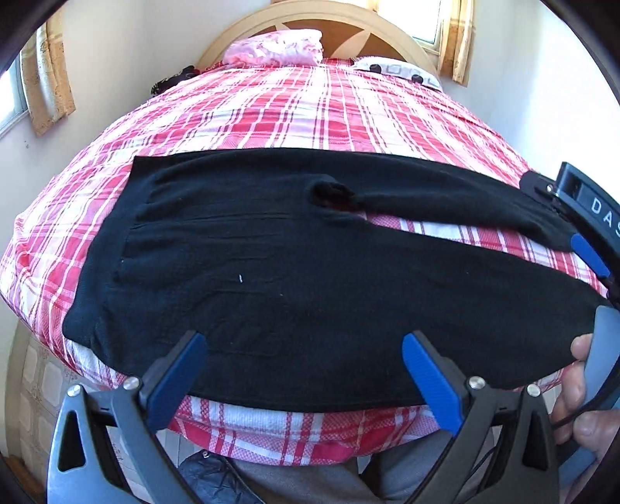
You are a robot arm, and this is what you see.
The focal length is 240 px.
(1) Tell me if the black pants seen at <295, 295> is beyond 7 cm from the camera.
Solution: Yes.
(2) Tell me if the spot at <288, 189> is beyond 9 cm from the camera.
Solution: Yes.
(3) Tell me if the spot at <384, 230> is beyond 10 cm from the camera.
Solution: Yes.
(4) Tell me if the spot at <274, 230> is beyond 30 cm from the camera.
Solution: No.
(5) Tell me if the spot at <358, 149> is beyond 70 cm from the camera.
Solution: No.
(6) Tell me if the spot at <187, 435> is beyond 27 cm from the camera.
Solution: No.
